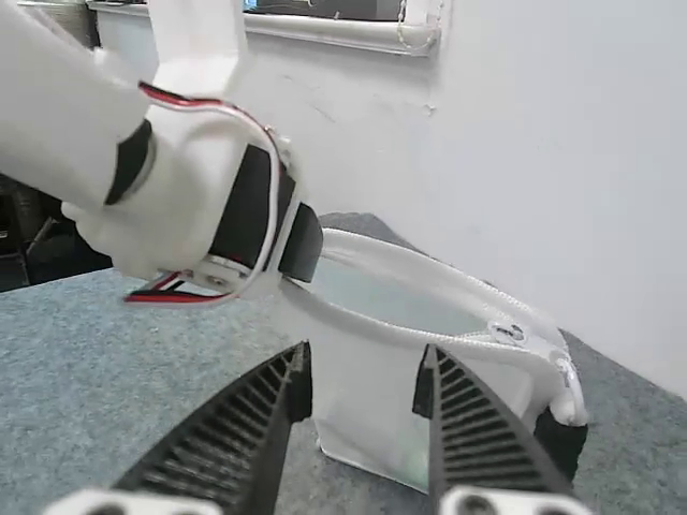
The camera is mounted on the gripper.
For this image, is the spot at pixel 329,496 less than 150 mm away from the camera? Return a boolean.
False
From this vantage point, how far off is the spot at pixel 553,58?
479 mm
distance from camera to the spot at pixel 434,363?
116 mm
